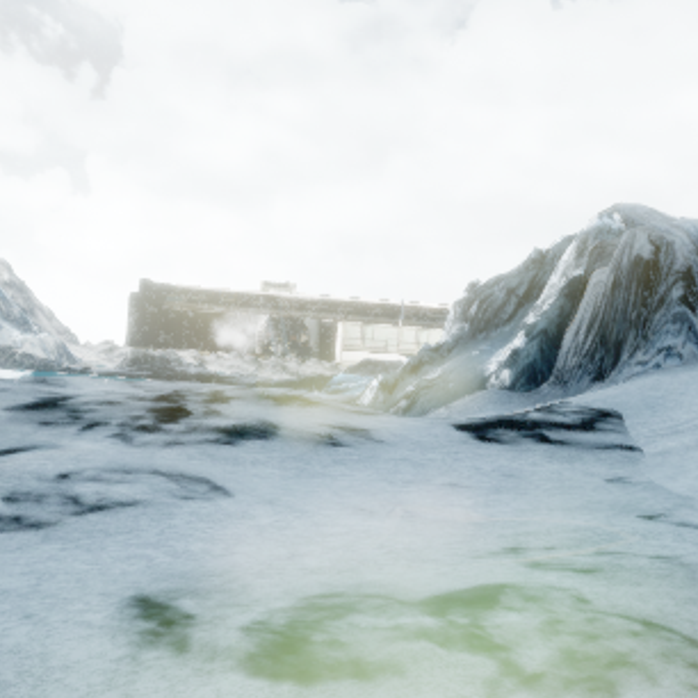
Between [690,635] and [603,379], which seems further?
[603,379]

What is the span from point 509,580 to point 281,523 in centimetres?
117

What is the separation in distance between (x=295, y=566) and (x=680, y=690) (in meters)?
1.27

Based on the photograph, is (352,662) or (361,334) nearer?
(352,662)

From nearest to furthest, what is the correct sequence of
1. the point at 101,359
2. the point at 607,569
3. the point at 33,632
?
the point at 33,632 → the point at 607,569 → the point at 101,359

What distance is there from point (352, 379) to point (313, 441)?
15.4 metres

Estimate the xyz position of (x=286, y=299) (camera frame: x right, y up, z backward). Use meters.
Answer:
(-4.29, 3.04, -51.50)

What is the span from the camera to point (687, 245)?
10.5 metres

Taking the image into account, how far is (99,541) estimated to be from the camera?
2649 millimetres

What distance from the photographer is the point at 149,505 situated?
3150 millimetres

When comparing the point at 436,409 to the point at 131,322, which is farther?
the point at 131,322

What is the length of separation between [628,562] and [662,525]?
100cm

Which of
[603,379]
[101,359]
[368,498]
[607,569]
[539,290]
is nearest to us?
[607,569]

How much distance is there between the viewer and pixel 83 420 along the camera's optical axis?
5.82m

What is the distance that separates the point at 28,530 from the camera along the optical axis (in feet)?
8.97

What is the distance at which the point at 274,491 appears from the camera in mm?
3845

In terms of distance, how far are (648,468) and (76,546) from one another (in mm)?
4146

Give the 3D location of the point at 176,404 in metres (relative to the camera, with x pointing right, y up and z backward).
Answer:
(-1.50, -0.52, -6.39)

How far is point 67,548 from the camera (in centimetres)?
255

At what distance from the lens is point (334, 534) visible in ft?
9.66

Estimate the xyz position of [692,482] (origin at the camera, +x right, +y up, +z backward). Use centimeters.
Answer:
(219, -87, -453)

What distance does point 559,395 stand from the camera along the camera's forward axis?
11238mm

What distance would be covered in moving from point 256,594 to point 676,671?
1143 mm
